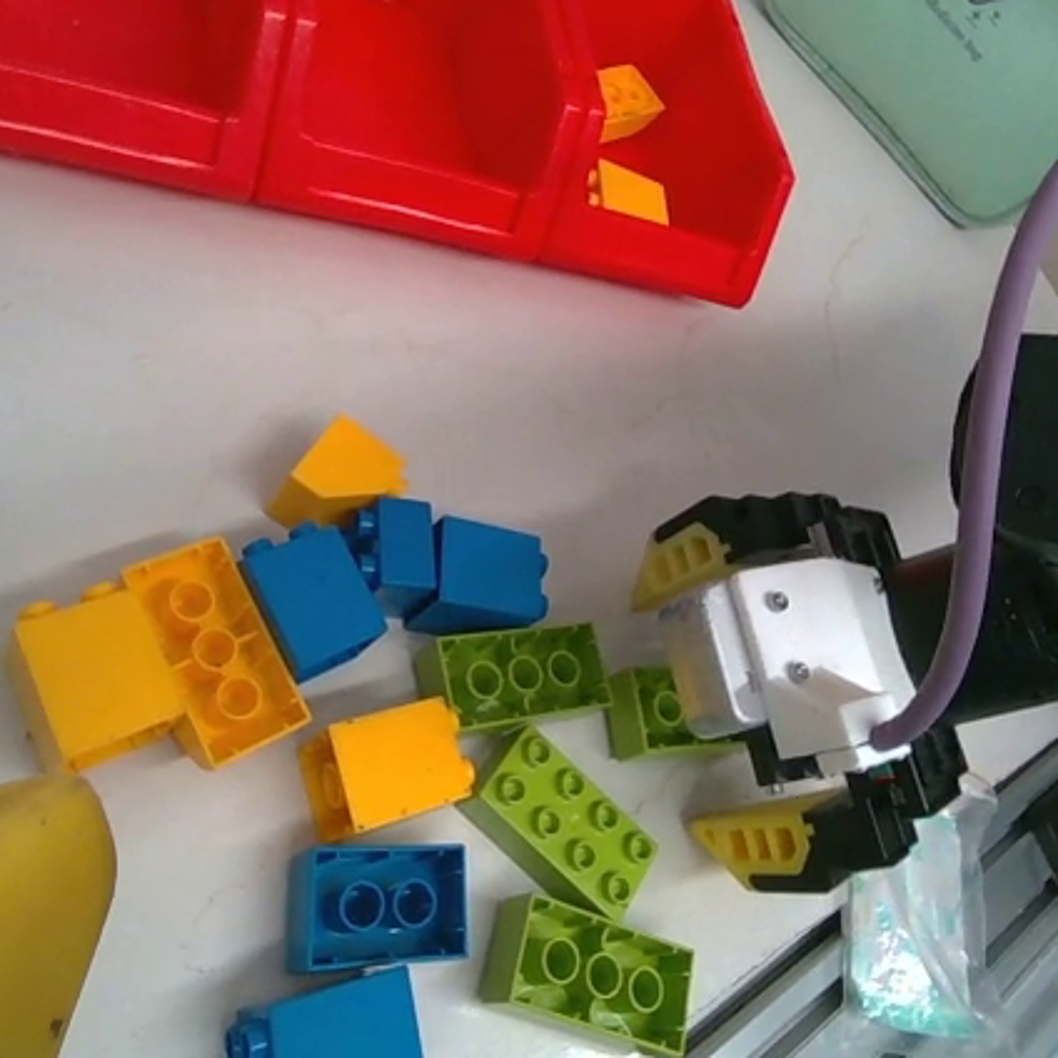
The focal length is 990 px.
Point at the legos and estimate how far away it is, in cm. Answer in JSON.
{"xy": [378, 759], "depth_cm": 28.6}
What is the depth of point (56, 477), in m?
0.303
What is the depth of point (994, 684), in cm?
29.8
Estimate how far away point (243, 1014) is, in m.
0.261
